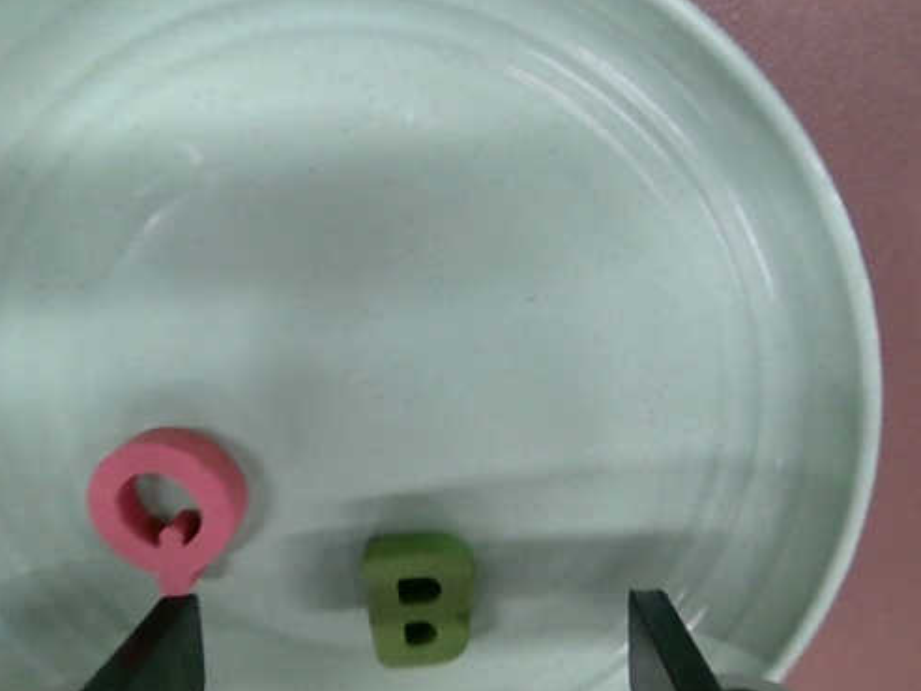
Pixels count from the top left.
Along the hand's up/down axis, how far is the mint green plate at pixel <422, 173> from the gripper's pointing line (centimetres)? No need to be exact. Digits only. Positive means down. Answer: -9
Camera-to-mint green plate at pixel <422, 173> range (centimetres)? No need to be exact. Digits only. Answer: 14
